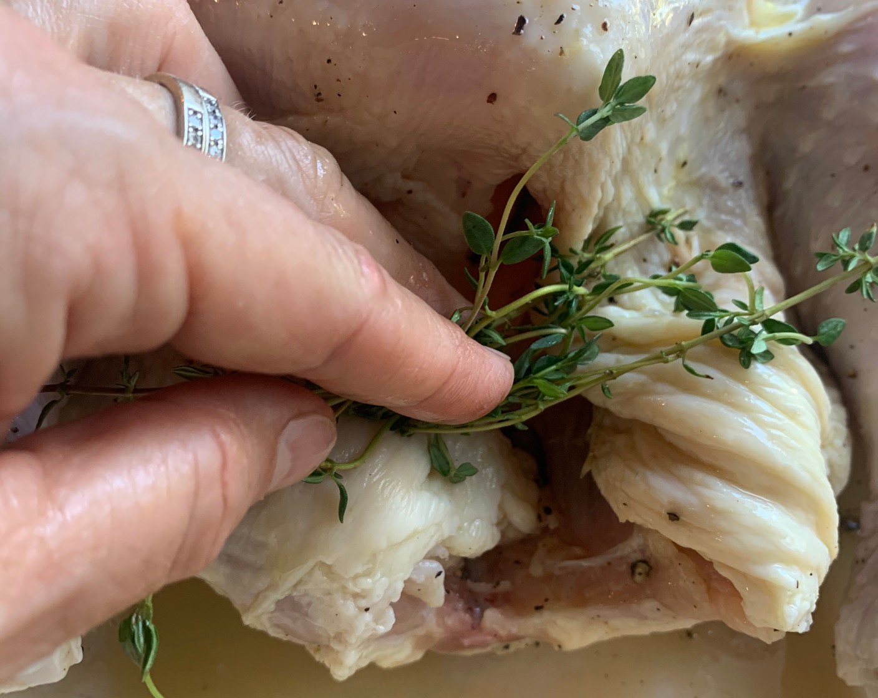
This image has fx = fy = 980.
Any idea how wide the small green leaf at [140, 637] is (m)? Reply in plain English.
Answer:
About 0.006 m, judging by the image.
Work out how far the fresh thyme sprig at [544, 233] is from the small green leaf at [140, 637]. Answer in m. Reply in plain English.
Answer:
Roughly 0.086 m in a straight line.
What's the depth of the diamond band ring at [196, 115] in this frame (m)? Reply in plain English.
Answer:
Around 0.139 m.
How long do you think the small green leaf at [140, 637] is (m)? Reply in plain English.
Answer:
Roughly 0.012 m.
